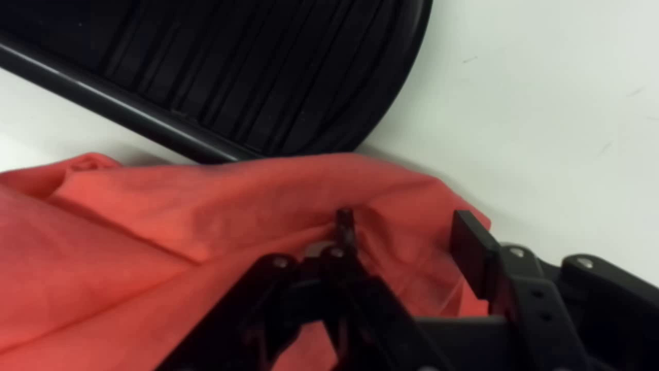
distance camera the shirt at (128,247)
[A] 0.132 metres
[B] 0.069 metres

[A]

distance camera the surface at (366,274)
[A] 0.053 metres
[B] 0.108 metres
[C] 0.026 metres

[B]

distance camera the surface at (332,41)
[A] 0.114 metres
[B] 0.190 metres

[B]

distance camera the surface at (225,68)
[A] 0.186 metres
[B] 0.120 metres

[A]

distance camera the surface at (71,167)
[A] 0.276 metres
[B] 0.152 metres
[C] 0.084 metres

[B]

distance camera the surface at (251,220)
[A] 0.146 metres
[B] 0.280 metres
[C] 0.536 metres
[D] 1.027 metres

[A]

